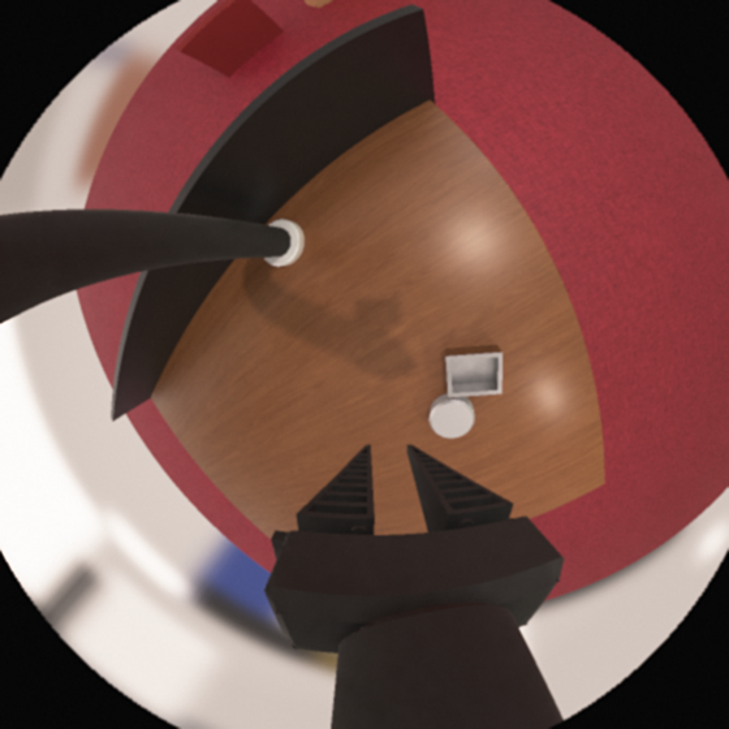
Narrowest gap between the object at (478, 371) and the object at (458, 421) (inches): 0.4
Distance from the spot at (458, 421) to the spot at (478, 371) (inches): 3.8
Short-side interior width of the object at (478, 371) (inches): 2.3
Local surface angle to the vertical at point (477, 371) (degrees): 90
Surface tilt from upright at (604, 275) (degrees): 90
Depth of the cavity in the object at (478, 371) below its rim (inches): 1.4
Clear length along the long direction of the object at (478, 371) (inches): 3.1
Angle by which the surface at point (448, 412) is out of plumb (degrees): 90
